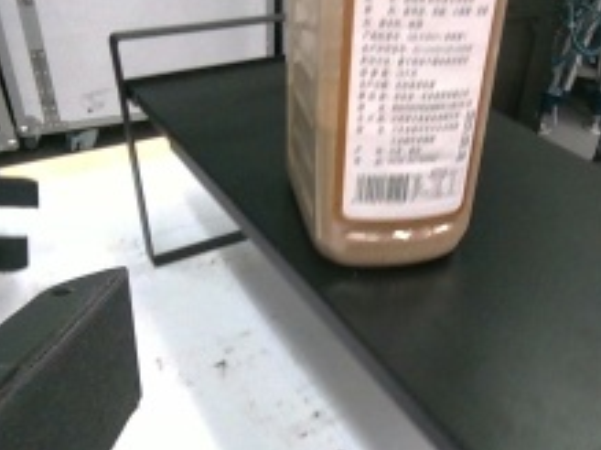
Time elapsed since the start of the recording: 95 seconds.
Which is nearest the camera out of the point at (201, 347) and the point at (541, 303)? The point at (541, 303).
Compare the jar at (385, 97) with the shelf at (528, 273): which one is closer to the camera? The jar.
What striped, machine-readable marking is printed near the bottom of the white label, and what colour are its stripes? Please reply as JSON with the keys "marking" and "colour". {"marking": "barcode", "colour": "black"}
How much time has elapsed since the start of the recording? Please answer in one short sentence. 95 seconds have elapsed since the start of the recording.
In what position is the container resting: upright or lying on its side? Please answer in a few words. It is standing upright.
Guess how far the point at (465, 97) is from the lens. 0.219 metres.
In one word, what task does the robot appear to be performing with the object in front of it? Grasping
